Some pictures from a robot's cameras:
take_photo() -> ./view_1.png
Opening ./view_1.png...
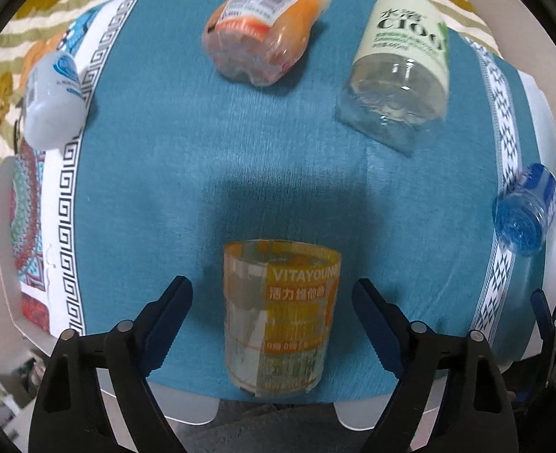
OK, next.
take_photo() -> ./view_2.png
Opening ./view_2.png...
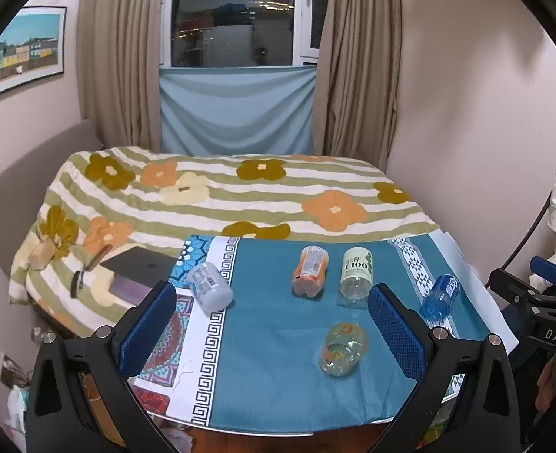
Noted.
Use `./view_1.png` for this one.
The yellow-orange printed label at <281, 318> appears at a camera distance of 87 mm.
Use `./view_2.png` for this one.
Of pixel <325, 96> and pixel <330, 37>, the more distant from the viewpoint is pixel <325, 96>.
